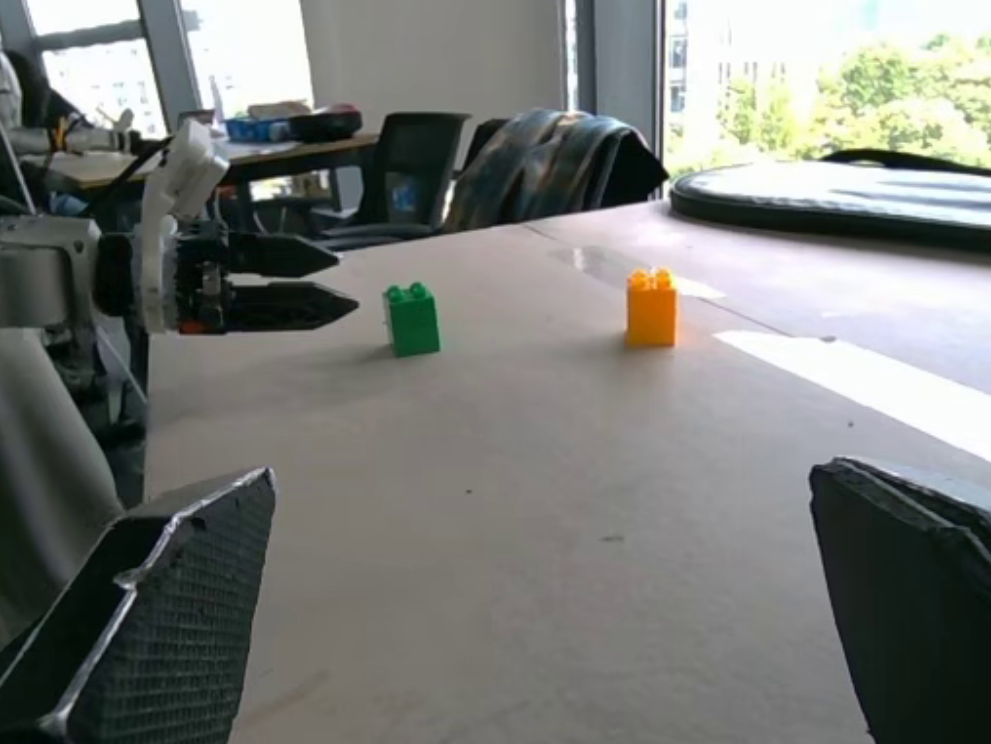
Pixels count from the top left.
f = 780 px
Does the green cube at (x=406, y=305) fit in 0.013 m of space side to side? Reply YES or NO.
NO
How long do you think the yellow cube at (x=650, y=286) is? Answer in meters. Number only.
0.047
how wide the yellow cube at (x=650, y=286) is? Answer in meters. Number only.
0.030
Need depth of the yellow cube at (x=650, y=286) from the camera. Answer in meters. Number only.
0.481
